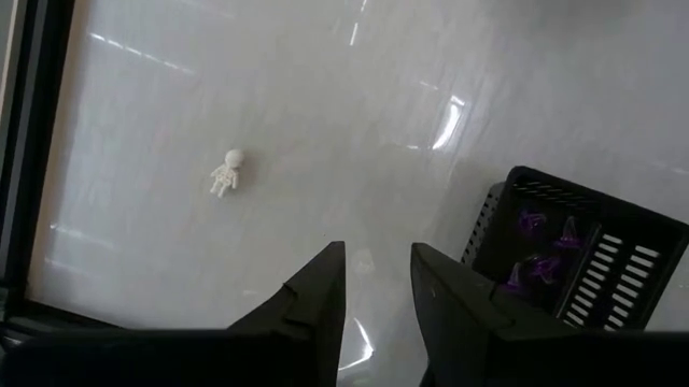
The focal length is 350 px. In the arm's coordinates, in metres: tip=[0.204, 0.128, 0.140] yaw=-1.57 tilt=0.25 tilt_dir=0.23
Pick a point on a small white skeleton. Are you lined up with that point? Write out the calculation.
Small white skeleton: at (226, 175)
Where the gripper would land: (374, 201)
Gap right in the image ≈ -0.105 m
Gap up in the image ≈ 0.019 m
Image right, in the arm's axes = (cos(yaw), sin(yaw)) = (cos(-1.57), sin(-1.57)) = (0.001, -1.000)
Image up, in the arm's axes = (-sin(yaw), cos(yaw)) = (1.000, 0.001)
Move = gap right × image right + gap up × image up = -0.105 × (0.001, -1.000) + 0.019 × (1.000, 0.001) = (0.019, 0.105) m
Target = tip + move = (0.204, 0.128) + (0.019, 0.105) = (0.223, 0.233) m
Length of the move = √(0.019² + 0.105²) = 0.107 m
Lined up (within 0.02 m)? 0.107 ≥ 0.02, so no
